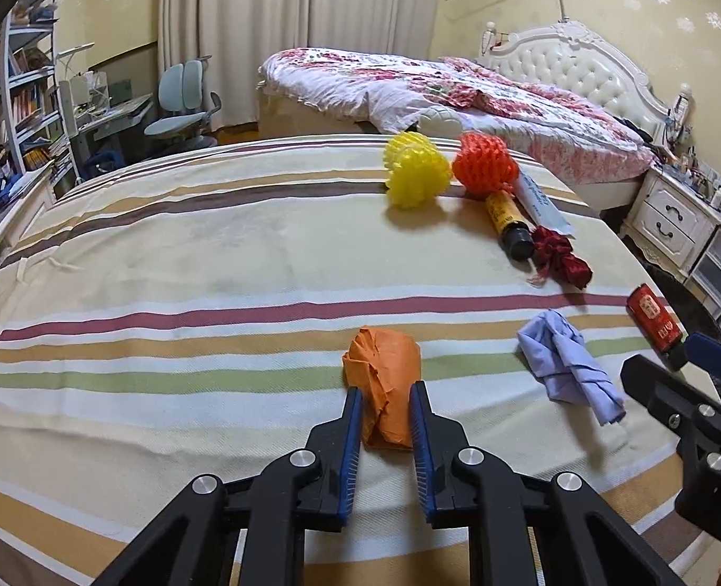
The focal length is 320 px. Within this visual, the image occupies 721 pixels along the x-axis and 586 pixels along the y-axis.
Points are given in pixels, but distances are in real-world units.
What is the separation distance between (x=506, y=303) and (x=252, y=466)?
16.2 centimetres

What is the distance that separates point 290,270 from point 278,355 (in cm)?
6.2

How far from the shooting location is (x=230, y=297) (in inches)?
6.96

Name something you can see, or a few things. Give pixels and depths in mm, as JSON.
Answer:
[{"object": "orange paper wad", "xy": [384, 379], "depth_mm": 119}, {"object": "tabletop", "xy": [171, 257], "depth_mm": 204}]

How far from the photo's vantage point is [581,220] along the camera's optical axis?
10.96 inches

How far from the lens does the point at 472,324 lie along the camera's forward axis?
0.549 ft

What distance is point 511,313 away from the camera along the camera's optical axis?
174mm

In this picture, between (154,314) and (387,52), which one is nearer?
(154,314)

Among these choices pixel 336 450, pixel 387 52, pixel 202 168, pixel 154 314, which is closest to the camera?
pixel 336 450

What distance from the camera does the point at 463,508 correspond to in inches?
2.36

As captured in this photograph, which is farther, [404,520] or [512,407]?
[512,407]

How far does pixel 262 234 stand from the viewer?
0.222 m

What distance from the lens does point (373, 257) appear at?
205 mm

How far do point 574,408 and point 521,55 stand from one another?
9.713ft

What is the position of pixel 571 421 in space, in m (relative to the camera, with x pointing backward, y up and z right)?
(-0.124, -0.062, 0.102)

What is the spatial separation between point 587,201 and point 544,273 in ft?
4.200

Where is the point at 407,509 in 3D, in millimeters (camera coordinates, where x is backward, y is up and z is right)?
(-100, -80, 16)

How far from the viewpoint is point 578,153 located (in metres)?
0.844
